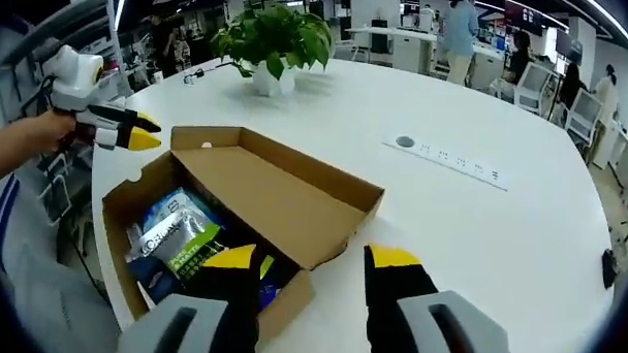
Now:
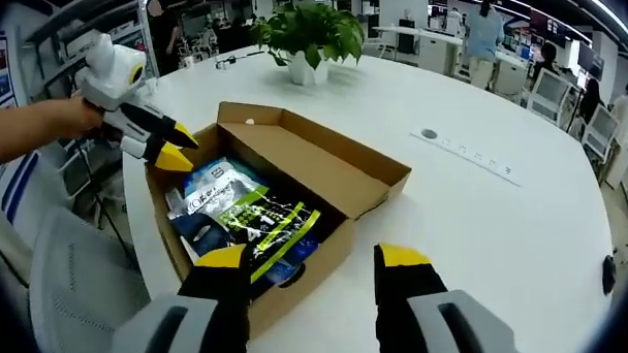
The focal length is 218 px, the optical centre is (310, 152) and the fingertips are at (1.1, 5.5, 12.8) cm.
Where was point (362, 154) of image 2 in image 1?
[329, 176]
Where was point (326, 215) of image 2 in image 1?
[280, 262]
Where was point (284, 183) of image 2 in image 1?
[235, 223]
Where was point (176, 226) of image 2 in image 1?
[132, 270]
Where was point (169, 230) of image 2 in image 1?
[126, 275]
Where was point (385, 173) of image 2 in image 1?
[356, 197]
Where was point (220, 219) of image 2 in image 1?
[171, 264]
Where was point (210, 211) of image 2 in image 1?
[162, 254]
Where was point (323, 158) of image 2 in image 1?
[287, 183]
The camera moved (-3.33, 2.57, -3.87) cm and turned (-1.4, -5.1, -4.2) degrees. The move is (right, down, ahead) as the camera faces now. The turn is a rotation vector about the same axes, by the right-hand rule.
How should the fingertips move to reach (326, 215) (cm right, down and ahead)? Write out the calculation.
Match in image 1: (280, 262)
Lens distortion: too large to triangulate
Depth by eye ≈ 21.6 cm
Right of the camera ≈ 1.6 cm
Down from the camera ≈ 6.5 cm
Offset = (right, down, depth) - fingertips = (1.6, 6.5, 21.6) - (1.1, 5.5, 12.8) = (0.5, 1.0, 8.8) cm
Between the fingers? no
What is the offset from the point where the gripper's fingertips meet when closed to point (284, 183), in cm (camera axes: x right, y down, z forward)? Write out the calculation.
Match in image 1: (235, 223)
Lens distortion: too large to triangulate
Depth by eye ≈ 25.7 cm
Right of the camera = (x - centre x) * depth / focal length = (284 - 310) * 25.7 / 218 = -3.1 cm
Down from the camera = (y - centre y) * depth / focal length = (183 - 152) * 25.7 / 218 = 3.7 cm
Offset = (right, down, depth) - fingertips = (-3.1, 3.7, 25.7) - (1.1, 5.5, 12.8) = (-4.2, -1.8, 12.9) cm
Between the fingers? no
